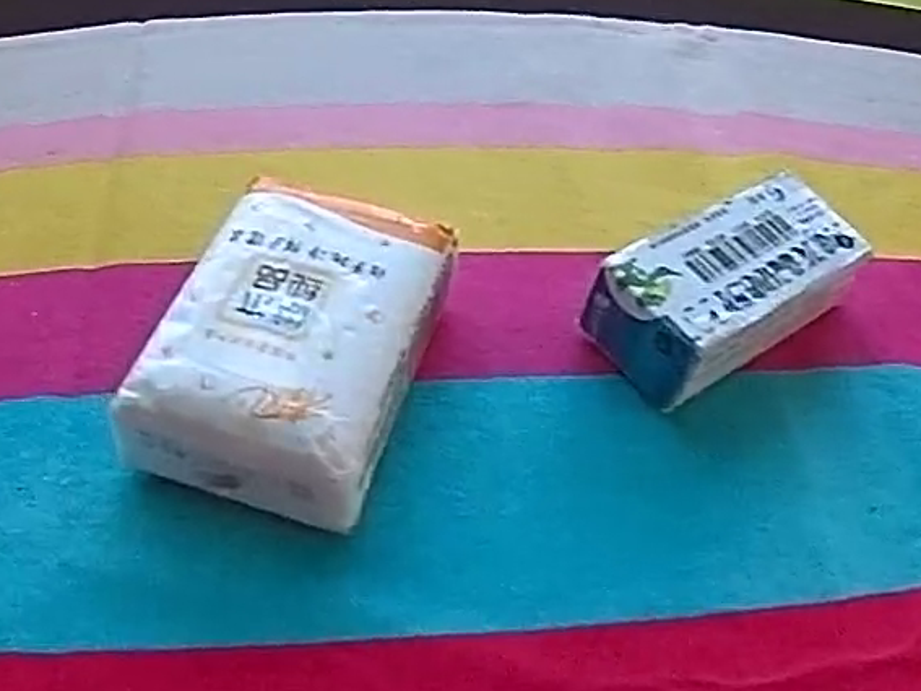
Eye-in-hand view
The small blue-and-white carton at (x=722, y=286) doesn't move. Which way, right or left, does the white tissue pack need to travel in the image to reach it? Right
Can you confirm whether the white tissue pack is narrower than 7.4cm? Yes
